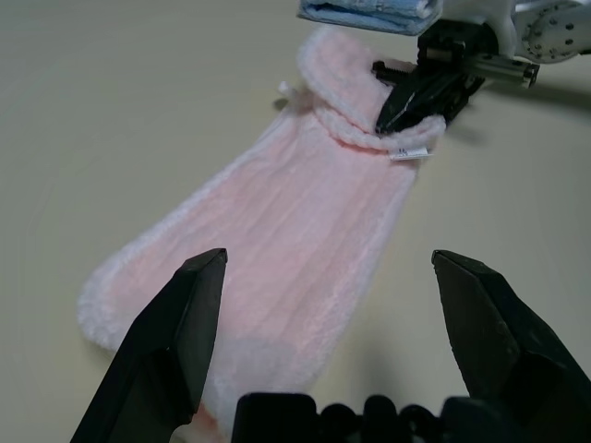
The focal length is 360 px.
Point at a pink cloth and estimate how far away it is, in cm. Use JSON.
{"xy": [302, 211], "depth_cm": 22.6}
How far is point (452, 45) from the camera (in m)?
0.27
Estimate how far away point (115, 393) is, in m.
0.06
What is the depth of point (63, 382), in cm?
16.3
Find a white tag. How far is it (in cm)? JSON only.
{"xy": [399, 154], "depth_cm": 26.3}
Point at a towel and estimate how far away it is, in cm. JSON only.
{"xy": [407, 17], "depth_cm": 44.6}
